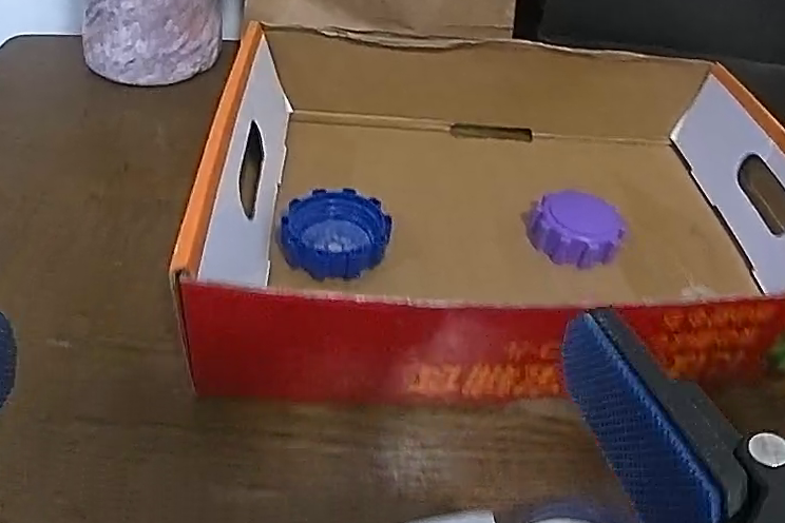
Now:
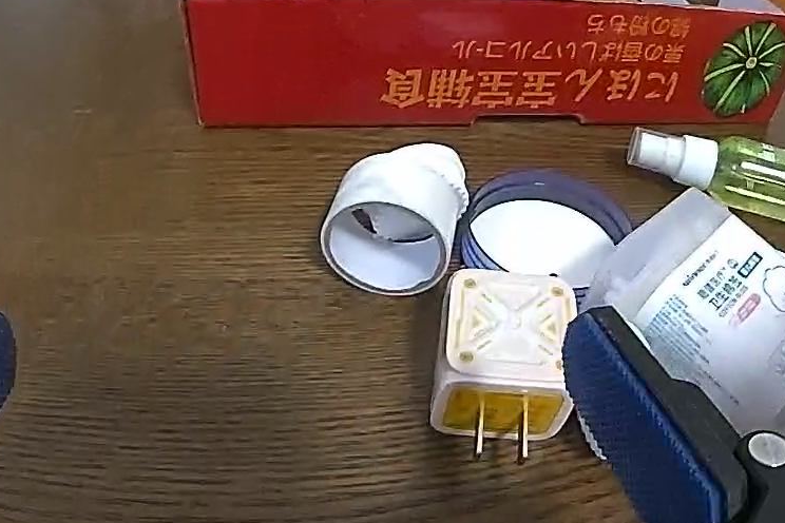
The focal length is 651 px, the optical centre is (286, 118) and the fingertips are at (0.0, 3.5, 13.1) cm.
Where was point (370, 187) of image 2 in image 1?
out of view
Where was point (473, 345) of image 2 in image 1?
out of view
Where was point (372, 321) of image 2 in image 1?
out of view
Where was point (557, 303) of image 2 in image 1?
out of view
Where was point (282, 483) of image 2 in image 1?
out of view
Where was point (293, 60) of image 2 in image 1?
[307, 352]
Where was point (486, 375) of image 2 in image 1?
out of view
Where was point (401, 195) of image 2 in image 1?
out of view
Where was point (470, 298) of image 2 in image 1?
out of view
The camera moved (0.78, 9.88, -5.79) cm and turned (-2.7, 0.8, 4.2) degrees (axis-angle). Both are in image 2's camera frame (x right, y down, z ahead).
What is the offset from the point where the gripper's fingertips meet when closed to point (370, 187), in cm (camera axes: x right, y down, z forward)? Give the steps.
In image 1: out of view, so can't triangulate
Depth ~ 20.6 cm
Right of the camera = (x - centre x) * depth / focal length = (370 - 286) * 20.6 / 651 = 2.7 cm
Down from the camera = (y - centre y) * depth / focal length = (187 - 118) * 20.6 / 651 = 2.2 cm
Offset = (right, down, depth) - fingertips = (2.7, 2.2, 20.6) - (0.0, 3.5, 13.1) = (2.7, -1.3, 7.5) cm
Would the fingertips close on that exact spot? no
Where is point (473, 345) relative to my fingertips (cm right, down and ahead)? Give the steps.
In image 1: out of view, so can't triangulate
Depth ~ 16.4 cm
Right of the camera ~ 5.1 cm
Down from the camera ~ 6.2 cm
Offset = (right, down, depth) - fingertips = (5.1, 6.2, 16.4) - (0.0, 3.5, 13.1) = (5.1, 2.7, 3.3) cm
Would the fingertips close on that exact spot? no
